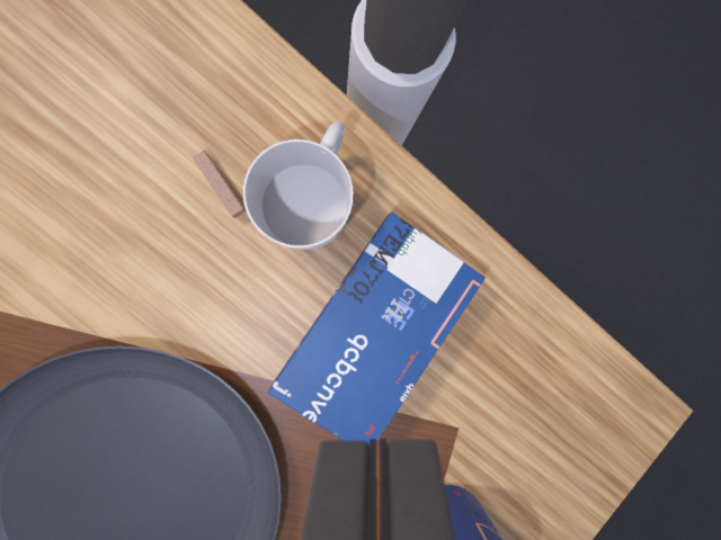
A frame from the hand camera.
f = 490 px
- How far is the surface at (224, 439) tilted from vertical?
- roughly 90 deg
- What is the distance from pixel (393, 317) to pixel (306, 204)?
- roughly 12 cm
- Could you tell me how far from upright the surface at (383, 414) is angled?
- roughly 90 deg
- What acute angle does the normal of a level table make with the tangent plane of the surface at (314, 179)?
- roughly 90 deg
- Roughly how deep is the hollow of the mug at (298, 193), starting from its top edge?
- roughly 8 cm
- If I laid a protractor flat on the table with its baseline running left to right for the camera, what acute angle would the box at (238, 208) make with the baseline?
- roughly 57 deg
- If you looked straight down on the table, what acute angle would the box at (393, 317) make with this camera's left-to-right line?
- roughly 56 deg
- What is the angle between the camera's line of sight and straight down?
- roughly 3 deg
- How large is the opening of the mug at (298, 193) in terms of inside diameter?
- roughly 7 cm
